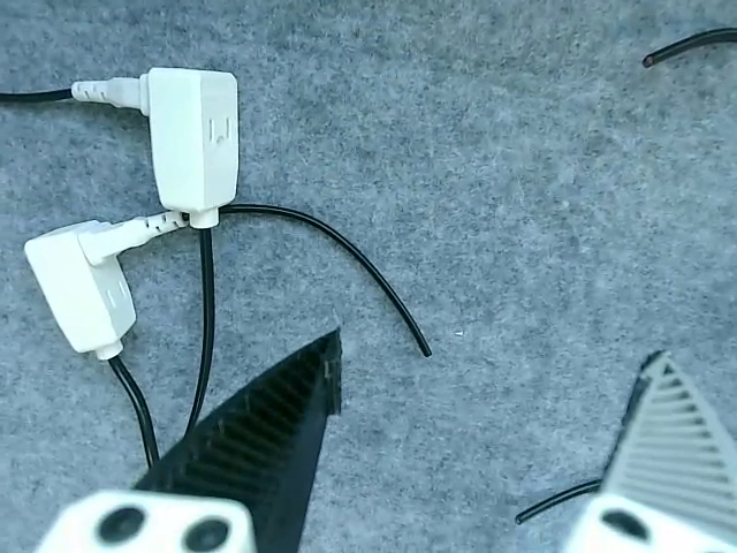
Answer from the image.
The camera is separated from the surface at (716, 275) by 206 mm.
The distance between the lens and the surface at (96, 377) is 243 mm.
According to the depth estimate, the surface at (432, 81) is 191 mm from the camera.
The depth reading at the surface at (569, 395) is 228 mm.
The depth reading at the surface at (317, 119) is 198 mm.
